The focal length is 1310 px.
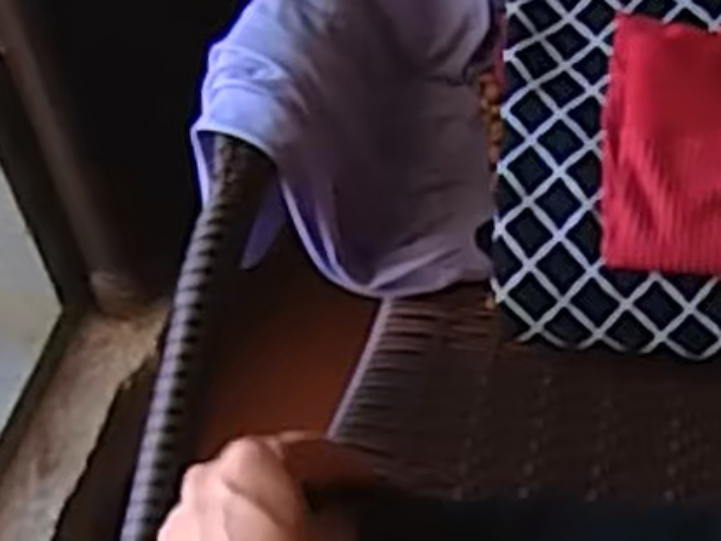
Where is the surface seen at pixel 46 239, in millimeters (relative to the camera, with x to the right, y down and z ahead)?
(-251, -24, 1067)

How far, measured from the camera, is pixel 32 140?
101.8 cm

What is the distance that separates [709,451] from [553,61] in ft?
0.755

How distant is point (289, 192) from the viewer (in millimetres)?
701

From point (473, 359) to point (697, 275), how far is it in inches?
5.07

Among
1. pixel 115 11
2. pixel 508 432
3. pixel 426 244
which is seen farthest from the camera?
pixel 115 11

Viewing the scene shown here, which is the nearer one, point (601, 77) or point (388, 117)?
point (601, 77)

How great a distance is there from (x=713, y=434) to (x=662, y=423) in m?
0.026

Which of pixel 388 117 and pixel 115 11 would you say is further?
pixel 115 11

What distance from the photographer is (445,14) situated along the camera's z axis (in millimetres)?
862

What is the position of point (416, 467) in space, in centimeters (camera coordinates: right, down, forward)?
(2.7, 9.4, 62.0)

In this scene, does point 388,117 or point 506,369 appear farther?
point 388,117

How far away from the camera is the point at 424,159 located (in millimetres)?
797

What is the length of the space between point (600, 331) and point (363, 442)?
0.136m

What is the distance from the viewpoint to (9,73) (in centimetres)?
97.9

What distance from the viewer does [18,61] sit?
3.163ft

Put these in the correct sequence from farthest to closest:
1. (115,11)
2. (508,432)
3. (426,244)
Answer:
(115,11), (426,244), (508,432)

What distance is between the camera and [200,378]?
623 mm

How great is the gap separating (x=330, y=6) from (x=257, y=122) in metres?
0.124

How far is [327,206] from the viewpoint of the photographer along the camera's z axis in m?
0.720

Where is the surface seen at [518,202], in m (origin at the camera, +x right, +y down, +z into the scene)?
(0.082, -0.035, 0.679)

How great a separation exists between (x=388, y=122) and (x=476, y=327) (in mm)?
159

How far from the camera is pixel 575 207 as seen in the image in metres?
0.668
